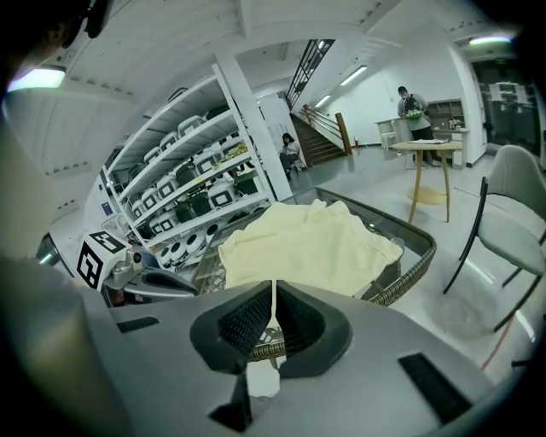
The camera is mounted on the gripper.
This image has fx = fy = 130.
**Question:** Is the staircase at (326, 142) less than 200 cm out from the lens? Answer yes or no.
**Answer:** no

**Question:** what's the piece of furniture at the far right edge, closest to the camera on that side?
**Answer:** it's a chair with a light grey-green seat and back.

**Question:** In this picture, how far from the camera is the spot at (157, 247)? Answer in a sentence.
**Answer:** It's about 192 cm away.

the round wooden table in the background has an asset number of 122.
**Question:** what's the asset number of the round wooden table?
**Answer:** the round wooden table's asset number is 122.

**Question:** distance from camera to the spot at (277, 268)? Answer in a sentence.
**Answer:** The spot at (277, 268) sits about 29 cm away.

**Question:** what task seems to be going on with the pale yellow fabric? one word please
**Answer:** folding

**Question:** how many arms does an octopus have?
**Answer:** an octopus has eight arms.

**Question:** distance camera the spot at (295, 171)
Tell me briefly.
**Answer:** Around 351 cm.

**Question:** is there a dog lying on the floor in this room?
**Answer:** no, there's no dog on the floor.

